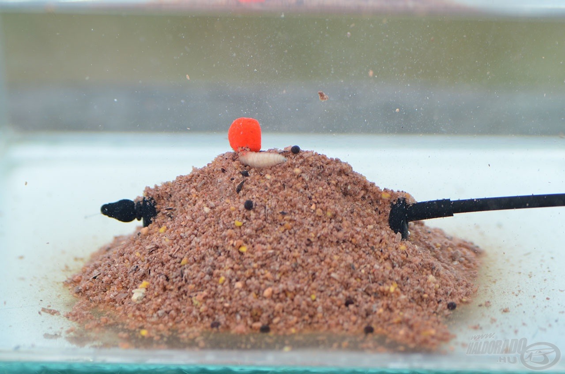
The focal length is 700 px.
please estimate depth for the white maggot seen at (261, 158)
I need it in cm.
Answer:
16.0 cm
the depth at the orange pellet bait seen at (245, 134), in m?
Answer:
0.165 m
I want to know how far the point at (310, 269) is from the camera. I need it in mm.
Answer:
144 mm
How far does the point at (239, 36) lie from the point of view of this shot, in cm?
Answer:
19.9 cm
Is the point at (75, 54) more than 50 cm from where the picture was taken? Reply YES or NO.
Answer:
NO
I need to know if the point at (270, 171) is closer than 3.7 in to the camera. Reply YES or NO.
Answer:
NO
